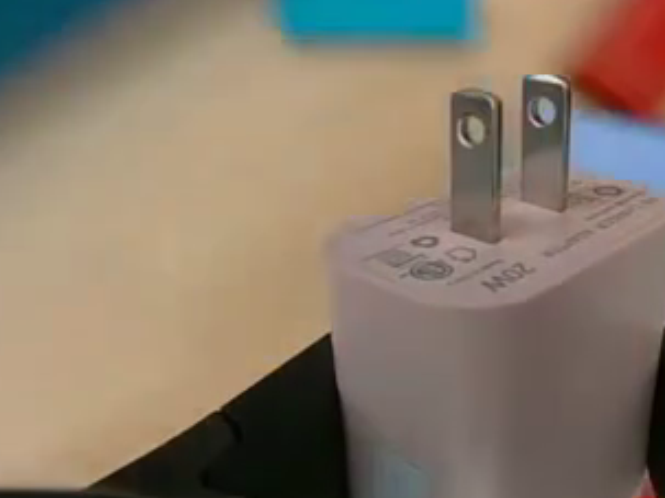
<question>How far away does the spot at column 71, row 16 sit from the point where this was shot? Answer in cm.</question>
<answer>24.8 cm</answer>
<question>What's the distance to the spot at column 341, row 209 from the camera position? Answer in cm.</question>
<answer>25.2 cm</answer>
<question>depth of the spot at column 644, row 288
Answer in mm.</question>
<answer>84 mm</answer>
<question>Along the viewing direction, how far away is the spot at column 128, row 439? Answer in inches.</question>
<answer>10.3 in</answer>
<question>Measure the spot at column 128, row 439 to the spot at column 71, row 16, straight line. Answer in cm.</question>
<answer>14.6 cm</answer>
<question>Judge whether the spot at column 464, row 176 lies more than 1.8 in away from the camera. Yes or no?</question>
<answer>yes</answer>
